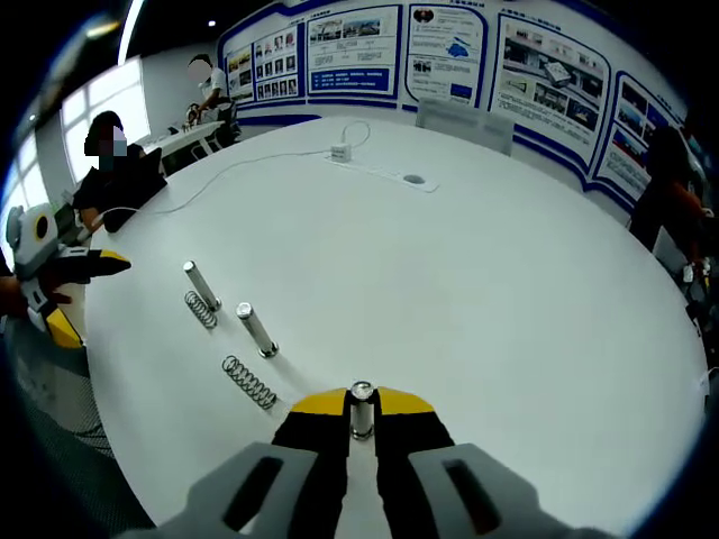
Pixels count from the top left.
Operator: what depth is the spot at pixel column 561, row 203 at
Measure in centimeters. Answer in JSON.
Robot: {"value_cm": 44.5}
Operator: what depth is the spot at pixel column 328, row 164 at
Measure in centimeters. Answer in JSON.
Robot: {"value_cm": 45.6}
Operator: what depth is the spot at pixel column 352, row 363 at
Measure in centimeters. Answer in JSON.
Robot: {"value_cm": 17.6}
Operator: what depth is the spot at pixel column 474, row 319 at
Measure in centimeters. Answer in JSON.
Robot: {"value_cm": 20.6}
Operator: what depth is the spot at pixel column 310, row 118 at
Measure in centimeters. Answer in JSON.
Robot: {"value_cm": 238.0}
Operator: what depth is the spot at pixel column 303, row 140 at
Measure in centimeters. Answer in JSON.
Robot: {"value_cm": 61.4}
